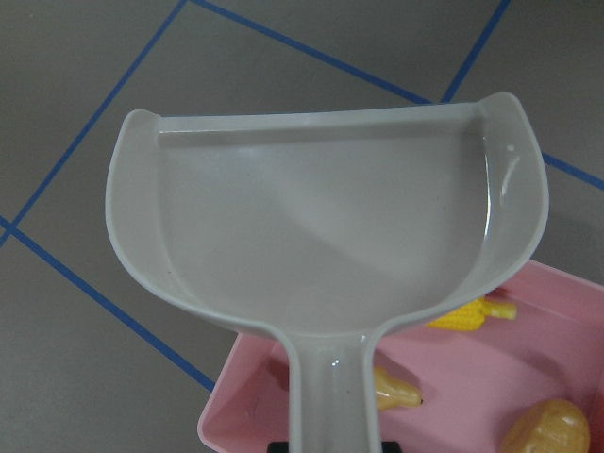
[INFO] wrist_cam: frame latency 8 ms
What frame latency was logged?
8 ms
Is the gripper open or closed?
It looks closed around a pale handle.
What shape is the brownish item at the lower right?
It is rounded and lumpy.
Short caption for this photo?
Pale dustpan above a pink bin
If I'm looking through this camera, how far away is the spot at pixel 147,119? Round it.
26 cm.
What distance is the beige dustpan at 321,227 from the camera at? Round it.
25 cm.
